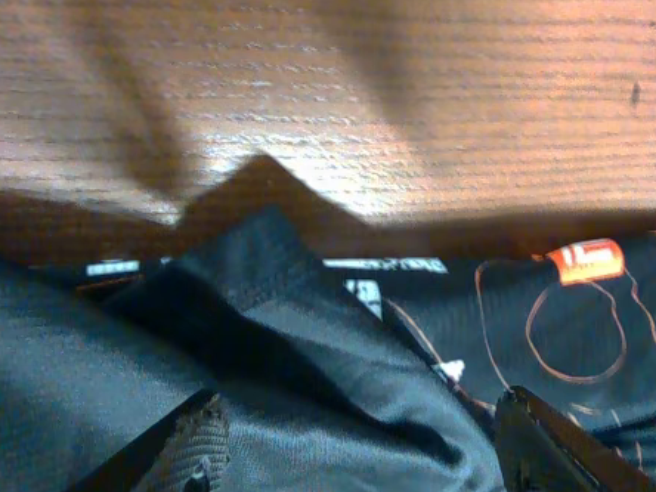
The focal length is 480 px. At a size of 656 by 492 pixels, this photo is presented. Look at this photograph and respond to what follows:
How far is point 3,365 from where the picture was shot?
0.113 metres

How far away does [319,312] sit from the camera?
122 mm

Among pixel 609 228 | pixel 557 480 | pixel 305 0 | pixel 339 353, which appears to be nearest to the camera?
pixel 557 480

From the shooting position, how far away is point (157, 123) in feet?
0.371

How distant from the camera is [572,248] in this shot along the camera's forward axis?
0.475 ft

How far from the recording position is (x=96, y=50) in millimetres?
104

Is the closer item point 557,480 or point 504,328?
point 557,480

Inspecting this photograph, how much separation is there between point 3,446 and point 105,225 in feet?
0.189

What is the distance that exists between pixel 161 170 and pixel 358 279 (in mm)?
56

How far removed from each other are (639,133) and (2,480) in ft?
0.643

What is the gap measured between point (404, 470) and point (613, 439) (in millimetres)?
88

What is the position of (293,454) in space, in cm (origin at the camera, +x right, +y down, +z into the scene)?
(-0.9, 5.7, 13.1)

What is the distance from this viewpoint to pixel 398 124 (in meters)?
0.123

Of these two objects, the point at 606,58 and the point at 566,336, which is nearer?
the point at 606,58

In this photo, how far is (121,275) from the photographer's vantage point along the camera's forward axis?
0.408ft

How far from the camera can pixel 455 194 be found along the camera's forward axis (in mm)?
136

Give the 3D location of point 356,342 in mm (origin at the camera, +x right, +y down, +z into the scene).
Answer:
(8, 25, 125)

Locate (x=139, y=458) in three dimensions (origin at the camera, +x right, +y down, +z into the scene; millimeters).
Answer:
(-26, 29, 68)

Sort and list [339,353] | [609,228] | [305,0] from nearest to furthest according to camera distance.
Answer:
1. [305,0]
2. [339,353]
3. [609,228]

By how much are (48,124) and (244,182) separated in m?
0.044

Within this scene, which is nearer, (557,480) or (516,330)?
(557,480)

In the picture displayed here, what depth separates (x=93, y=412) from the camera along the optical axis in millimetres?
119

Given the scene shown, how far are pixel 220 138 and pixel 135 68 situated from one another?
0.023 meters
